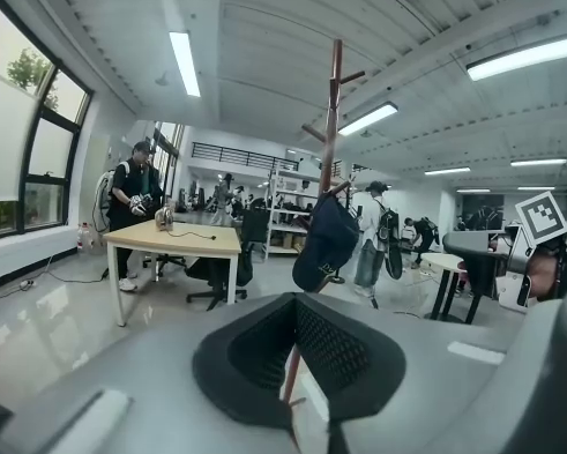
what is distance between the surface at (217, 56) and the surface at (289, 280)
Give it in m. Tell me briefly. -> I get 3.06 m.
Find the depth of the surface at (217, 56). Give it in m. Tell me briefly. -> Roughly 1.36 m from the viewpoint.
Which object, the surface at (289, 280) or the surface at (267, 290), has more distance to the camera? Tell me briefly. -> The more distant is the surface at (289, 280).
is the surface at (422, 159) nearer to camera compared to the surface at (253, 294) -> No
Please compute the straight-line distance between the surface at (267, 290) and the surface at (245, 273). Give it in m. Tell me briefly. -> They're about 0.76 m apart.
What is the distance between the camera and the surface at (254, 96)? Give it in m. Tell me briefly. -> The camera is 2.40 m from the surface at (254, 96).
